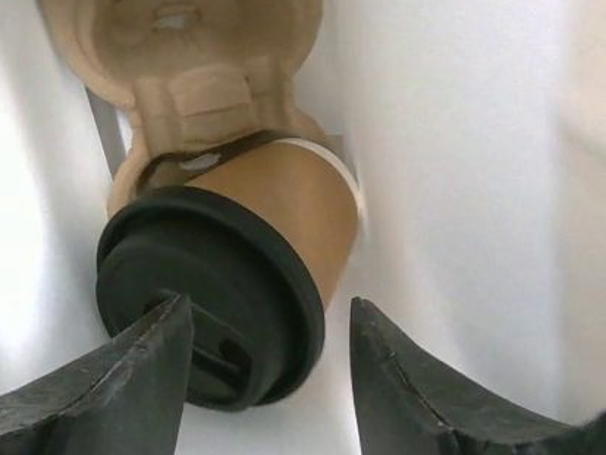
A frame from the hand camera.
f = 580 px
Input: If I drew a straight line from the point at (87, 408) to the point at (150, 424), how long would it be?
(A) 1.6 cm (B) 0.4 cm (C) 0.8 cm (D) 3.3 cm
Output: D
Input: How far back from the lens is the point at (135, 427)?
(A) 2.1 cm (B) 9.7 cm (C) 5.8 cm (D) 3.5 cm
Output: B
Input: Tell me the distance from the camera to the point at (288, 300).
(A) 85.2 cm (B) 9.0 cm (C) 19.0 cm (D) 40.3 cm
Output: C
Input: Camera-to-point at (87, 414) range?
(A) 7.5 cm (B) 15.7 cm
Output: A
